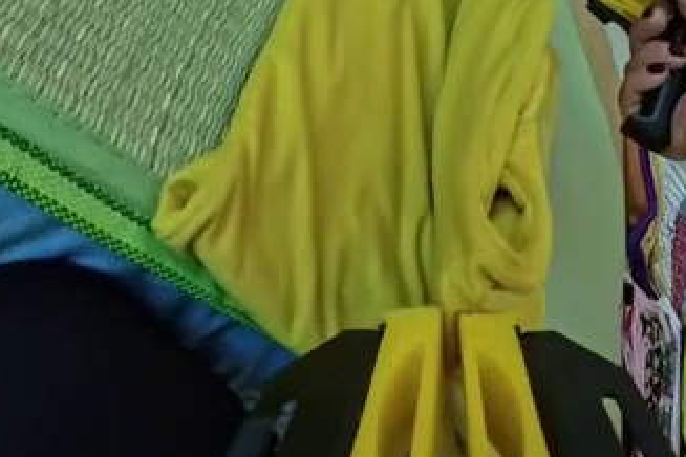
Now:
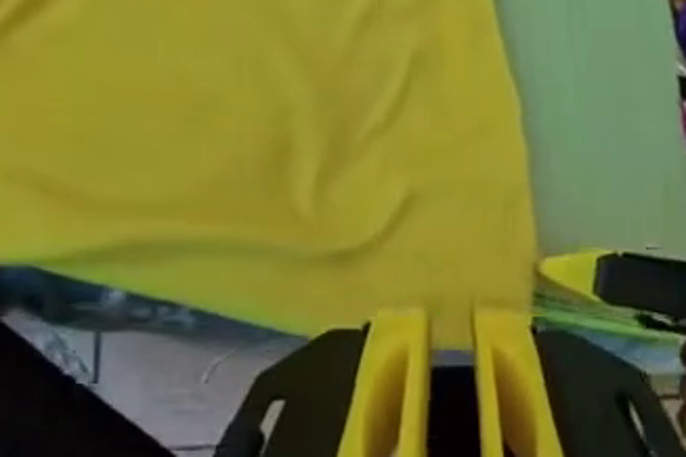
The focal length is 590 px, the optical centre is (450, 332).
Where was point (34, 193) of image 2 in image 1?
[303, 307]
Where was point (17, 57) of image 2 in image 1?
[308, 200]
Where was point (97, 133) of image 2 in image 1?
[340, 274]
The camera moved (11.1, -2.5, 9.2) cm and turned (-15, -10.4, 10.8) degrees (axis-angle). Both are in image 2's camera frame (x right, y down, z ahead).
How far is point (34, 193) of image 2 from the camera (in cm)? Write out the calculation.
In image 1: (303, 307)
Lens distortion: too large to triangulate
Estimated depth ≈ 16.3 cm
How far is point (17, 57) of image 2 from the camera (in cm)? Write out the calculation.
In image 1: (308, 200)
Lens distortion: too large to triangulate
Estimated depth ≈ 15.5 cm
